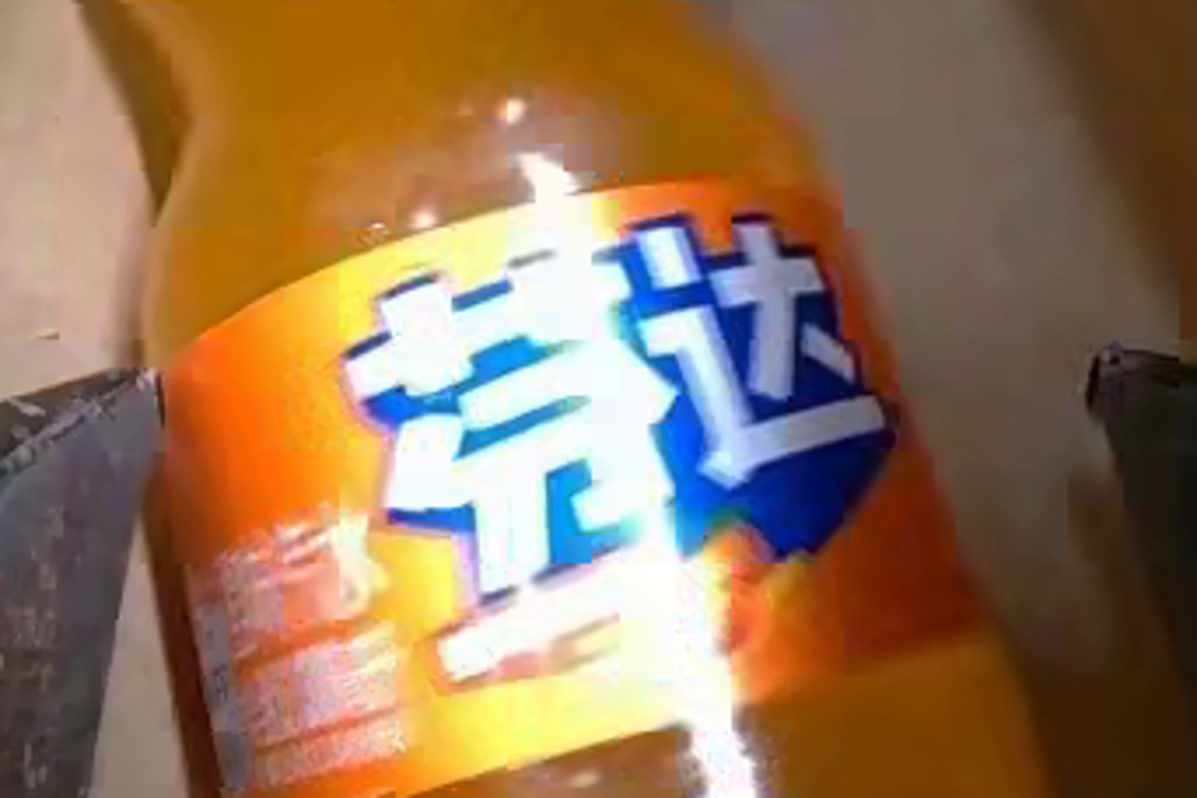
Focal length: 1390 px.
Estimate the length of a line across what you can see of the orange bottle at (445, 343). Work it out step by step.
Actual size ≈ 5.2 cm
Endpoints: (169, 406), (848, 252)
Apparent size = √((848 - 169)² + (406 - 252)²) = 696 px
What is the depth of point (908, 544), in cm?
9.3
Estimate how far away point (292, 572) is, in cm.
9.2
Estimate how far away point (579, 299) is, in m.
0.091
